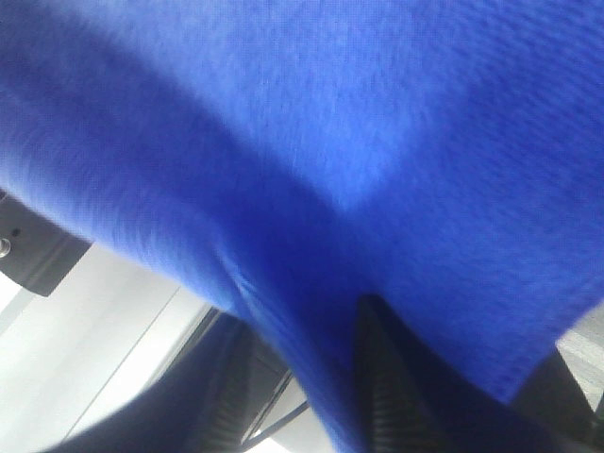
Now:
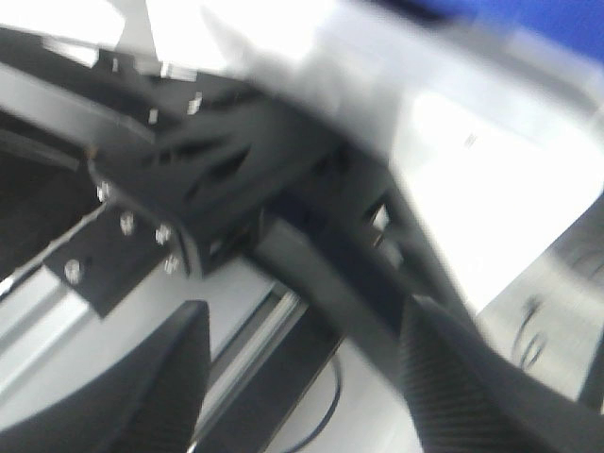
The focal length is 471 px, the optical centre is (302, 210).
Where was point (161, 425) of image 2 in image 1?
on the gripper
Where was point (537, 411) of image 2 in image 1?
on the gripper
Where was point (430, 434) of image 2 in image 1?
on the gripper
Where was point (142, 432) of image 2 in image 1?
on the gripper
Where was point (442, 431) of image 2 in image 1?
on the gripper
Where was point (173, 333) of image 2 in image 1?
on the gripper
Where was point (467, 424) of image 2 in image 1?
on the gripper
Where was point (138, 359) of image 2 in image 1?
on the gripper
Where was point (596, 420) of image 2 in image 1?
on the gripper
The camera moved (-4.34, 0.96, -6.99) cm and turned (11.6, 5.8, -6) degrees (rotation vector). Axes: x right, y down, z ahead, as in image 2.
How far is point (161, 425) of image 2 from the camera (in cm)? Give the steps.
Match in image 1: it moves with the camera, so can't triangulate
Estimated depth ≈ 8.7 cm
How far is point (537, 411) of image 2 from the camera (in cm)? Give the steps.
Match in image 1: it moves with the camera, so can't triangulate
Estimated depth ≈ 7.1 cm
